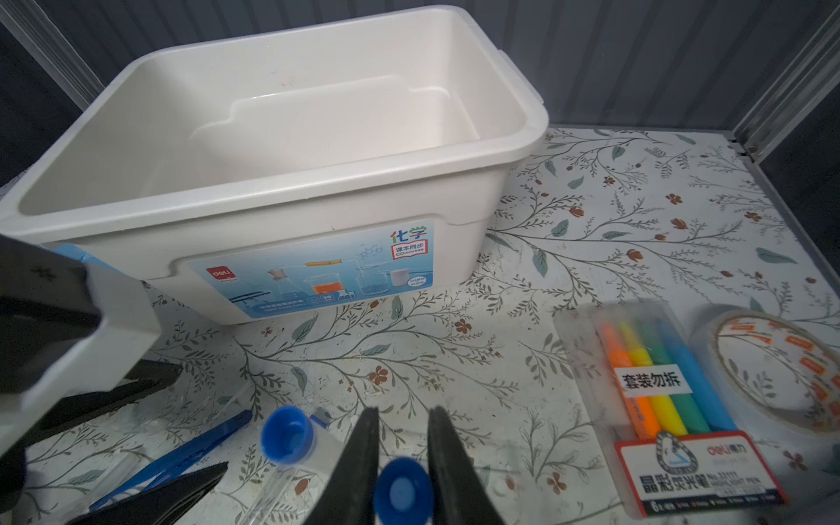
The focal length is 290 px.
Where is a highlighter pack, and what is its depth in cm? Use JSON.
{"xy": [668, 386], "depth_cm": 22.5}
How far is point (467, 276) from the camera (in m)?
0.30
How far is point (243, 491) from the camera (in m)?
0.23
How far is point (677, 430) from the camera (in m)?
0.21
